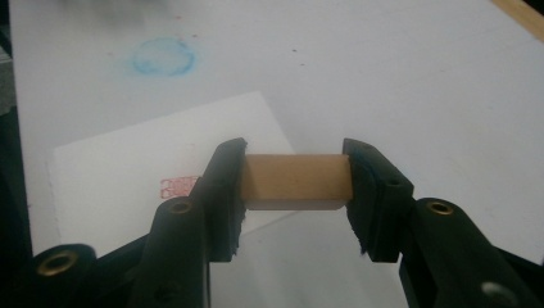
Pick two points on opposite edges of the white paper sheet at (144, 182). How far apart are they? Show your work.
Physical size ≈ 15.1 cm
Endpoints: (55, 208), (287, 141)
Size in the image = sqrt((287 - 55)^2 + (208 - 141)^2) = 241 px
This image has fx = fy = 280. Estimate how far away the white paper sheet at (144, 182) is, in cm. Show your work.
Depth = focal length * physical size / size in the image = 280 * 15.1 / 241 = 17.5 cm
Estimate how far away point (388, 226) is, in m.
0.071
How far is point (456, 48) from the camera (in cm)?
28.7
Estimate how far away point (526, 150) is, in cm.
23.0
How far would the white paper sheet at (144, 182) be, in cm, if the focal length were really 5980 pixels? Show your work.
Depth = focal length * physical size / size in the image = 5980 * 15.1 / 241 = 374.7 cm
